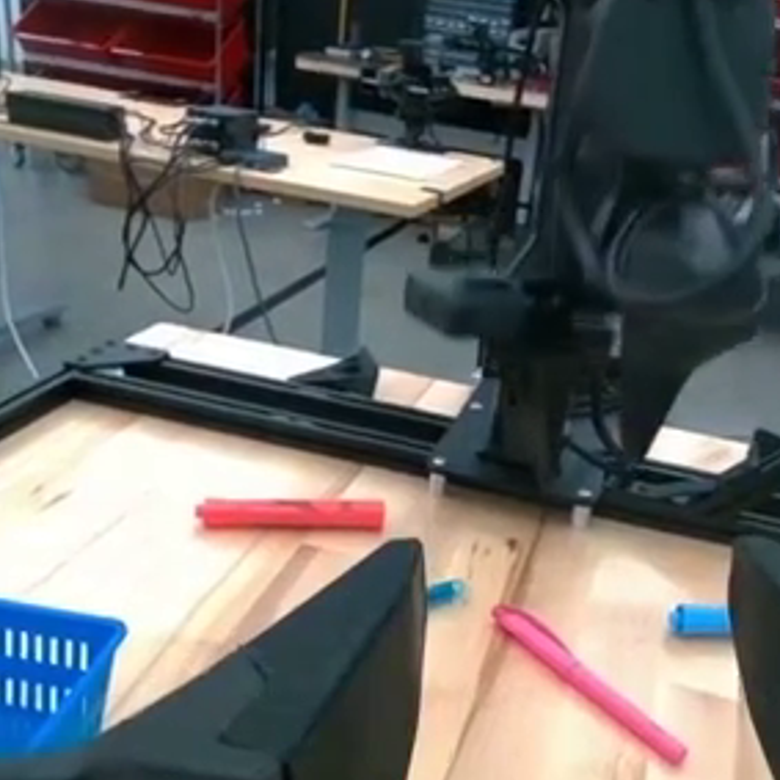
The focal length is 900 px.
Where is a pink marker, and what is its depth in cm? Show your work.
Pixel: (516, 624)
Edges: (497, 606), (682, 760)
Span in the image = √((682 - 497)² + (760 - 606)²) = 241 px
Physical span ≈ 13.7 cm
Depth = focal length · physical span / span in the image = 900 · 13.7 / 241 = 51.2 cm
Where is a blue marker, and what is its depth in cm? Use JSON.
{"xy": [695, 618], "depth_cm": 53.5}
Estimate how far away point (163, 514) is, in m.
0.583
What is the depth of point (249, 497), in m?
0.614
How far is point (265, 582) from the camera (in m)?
0.533
